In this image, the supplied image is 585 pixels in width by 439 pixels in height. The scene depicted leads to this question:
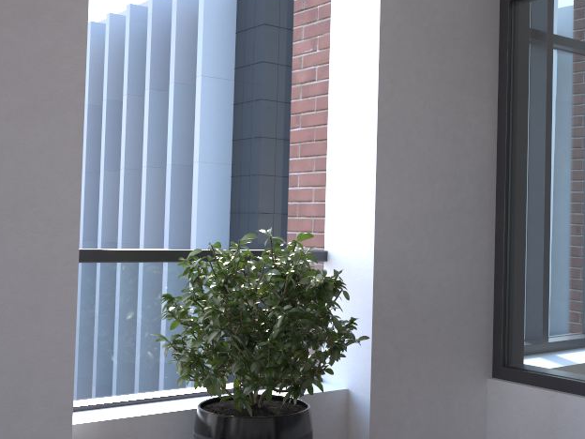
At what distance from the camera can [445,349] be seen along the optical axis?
3835 millimetres

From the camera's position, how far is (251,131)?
64.8m

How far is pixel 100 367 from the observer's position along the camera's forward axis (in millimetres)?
3235

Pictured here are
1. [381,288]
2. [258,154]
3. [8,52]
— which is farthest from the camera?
[258,154]

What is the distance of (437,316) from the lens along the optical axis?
12.5ft

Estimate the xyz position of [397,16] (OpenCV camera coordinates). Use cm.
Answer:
(47, -90, 365)

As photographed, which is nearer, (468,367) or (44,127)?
(44,127)

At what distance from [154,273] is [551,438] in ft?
6.25

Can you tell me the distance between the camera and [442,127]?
12.5ft

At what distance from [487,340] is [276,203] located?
60599 mm

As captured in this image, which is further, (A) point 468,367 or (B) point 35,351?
(A) point 468,367

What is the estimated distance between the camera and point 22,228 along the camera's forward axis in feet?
8.90

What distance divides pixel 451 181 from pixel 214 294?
1.48 m

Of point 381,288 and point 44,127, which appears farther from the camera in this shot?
point 381,288

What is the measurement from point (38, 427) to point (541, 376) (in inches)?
87.2

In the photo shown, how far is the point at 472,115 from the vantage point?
12.9 ft

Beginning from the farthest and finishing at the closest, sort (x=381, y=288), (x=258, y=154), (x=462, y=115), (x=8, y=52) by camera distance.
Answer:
(x=258, y=154)
(x=462, y=115)
(x=381, y=288)
(x=8, y=52)

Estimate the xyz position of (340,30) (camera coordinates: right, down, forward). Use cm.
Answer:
(22, -87, 381)

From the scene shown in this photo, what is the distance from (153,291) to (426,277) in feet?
4.02

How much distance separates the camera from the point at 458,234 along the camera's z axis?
3882 mm

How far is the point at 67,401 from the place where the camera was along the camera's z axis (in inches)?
110

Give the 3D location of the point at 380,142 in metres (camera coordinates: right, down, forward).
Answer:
(0.38, -0.34, 3.59)

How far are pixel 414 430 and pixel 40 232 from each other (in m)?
1.90
